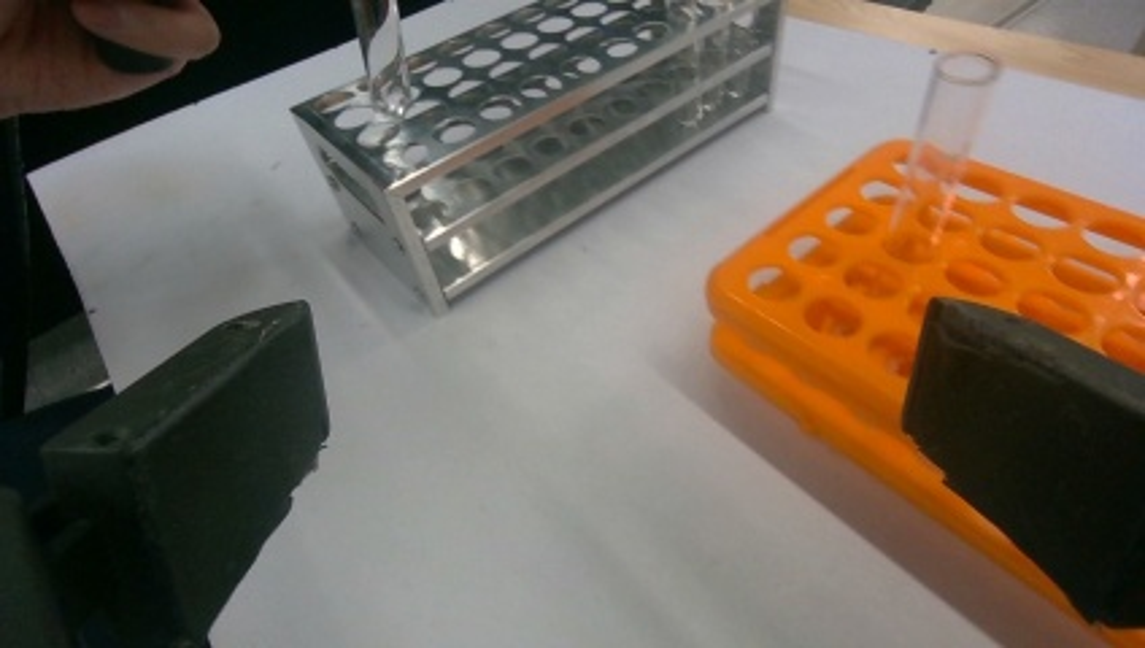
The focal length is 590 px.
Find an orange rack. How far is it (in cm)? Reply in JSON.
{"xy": [816, 301], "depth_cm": 19.1}
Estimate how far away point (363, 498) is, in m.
0.22
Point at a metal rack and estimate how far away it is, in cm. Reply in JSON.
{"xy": [571, 95], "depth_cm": 25.5}
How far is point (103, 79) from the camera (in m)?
0.23
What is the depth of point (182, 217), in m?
0.36
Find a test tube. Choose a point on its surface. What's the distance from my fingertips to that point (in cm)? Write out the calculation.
Where the fingertips would meet: at (618, 357), depth ≈ 11.2 cm
Test tube: at (965, 74), depth ≈ 14.9 cm
Ahead = object depth - fingertip depth = 14.9 - 11.2 = 3.7 cm
Right of the fingertips ≈ 9.2 cm
Down from the fingertips ≈ -7.1 cm
Distance = sqrt(ahead^2 + right^2 + down^2) = sqrt(3.7^2 + 9.2^2 + (-7.1)^2) = 12.2 cm
